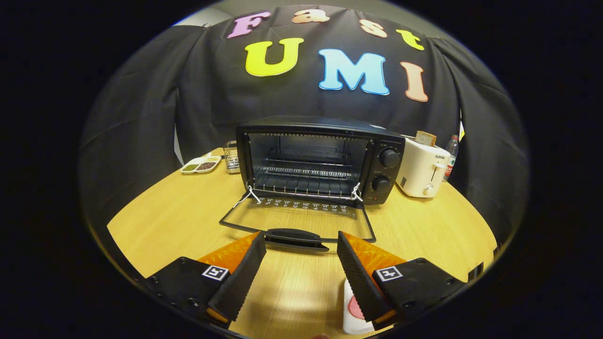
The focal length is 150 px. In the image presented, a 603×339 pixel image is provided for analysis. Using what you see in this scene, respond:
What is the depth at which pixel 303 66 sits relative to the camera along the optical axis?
56.3 cm

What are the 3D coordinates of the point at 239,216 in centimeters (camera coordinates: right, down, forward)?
(-13.8, 10.7, 28.3)

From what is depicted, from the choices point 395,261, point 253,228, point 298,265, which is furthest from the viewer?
point 253,228

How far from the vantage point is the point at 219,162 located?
1.822ft

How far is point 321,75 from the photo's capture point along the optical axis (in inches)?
22.88

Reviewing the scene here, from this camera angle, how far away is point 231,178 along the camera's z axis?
0.440m

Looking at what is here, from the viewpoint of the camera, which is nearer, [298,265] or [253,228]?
[298,265]

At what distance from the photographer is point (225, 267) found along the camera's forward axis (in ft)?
0.227

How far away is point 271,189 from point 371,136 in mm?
245

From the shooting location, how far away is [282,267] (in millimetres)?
185

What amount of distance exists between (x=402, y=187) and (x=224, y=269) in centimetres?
47.3

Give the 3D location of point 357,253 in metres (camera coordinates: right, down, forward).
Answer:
(0.040, 0.073, 0.097)

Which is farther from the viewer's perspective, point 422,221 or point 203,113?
point 203,113

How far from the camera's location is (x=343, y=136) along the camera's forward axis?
0.255 m

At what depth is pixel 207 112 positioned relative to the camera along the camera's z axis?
2.236 ft

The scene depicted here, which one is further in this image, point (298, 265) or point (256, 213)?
point (256, 213)

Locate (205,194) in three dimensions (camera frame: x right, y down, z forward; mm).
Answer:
(-277, 72, 346)

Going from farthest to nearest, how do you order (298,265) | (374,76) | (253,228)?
(374,76), (253,228), (298,265)

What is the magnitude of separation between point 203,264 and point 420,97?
40.25 inches

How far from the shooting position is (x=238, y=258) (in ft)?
0.280

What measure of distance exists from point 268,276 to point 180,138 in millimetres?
1060

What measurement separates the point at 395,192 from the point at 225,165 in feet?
1.980

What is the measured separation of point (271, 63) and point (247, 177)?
27.22 inches
